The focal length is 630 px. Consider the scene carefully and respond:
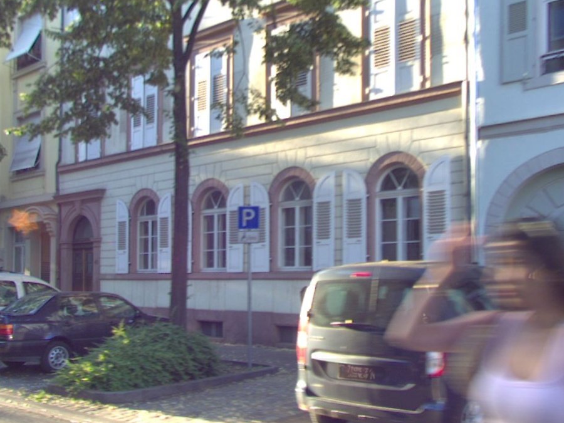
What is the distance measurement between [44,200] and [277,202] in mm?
9781

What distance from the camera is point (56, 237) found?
20.5m

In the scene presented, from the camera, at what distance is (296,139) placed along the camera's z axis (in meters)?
14.8

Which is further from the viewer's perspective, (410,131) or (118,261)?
(118,261)

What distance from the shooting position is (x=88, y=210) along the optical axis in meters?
19.5

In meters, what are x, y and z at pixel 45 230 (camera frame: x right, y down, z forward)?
(-8.34, 0.63, 21.63)

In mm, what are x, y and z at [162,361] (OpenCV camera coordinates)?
(-1778, 2167, 9039)

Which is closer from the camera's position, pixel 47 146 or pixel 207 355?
pixel 207 355

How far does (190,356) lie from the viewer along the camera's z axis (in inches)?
372

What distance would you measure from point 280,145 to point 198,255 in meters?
3.78

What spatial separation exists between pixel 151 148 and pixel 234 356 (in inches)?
281

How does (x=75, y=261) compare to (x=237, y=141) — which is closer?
(x=237, y=141)

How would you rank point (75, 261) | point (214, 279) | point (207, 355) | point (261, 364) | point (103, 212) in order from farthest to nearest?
1. point (75, 261)
2. point (103, 212)
3. point (214, 279)
4. point (261, 364)
5. point (207, 355)

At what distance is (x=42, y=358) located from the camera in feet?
34.0

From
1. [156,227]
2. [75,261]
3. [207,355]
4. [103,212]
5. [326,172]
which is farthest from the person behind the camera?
[75,261]

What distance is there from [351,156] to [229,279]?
14.4 ft

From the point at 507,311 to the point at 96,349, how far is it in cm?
834

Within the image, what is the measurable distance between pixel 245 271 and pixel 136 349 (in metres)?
6.56

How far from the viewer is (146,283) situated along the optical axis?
17610 mm

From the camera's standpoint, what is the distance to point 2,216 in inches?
903

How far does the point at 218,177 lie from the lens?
16.2m

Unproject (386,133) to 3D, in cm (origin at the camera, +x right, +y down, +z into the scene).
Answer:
(217, -155, 1334)

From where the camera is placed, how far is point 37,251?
21.7 metres
